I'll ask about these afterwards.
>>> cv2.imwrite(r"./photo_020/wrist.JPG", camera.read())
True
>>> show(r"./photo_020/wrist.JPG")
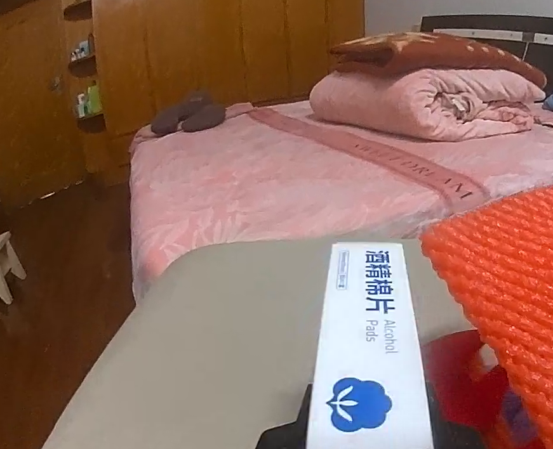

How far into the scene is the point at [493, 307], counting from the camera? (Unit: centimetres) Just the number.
14.4
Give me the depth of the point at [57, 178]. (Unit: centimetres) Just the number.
314.4
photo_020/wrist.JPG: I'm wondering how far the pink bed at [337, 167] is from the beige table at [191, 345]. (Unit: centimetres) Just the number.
66.8
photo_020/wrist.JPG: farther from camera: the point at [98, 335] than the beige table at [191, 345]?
Yes.
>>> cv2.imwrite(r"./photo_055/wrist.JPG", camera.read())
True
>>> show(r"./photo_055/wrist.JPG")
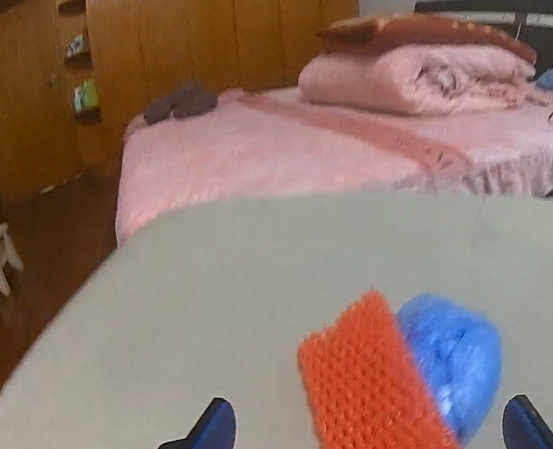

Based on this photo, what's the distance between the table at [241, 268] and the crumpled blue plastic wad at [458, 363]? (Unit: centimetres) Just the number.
22.1
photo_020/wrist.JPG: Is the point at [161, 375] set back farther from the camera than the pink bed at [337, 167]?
No.
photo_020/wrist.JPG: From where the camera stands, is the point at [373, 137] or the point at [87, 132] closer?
point at [373, 137]
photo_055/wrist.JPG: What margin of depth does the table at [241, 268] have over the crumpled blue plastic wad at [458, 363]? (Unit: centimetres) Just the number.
18.2
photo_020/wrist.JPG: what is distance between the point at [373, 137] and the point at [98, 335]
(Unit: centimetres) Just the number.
115.9
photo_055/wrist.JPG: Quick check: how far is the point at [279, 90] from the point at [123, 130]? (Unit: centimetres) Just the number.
149.9
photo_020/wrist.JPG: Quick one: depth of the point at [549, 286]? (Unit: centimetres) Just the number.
13.6
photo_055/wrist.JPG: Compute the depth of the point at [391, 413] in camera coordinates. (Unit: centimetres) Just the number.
15.7
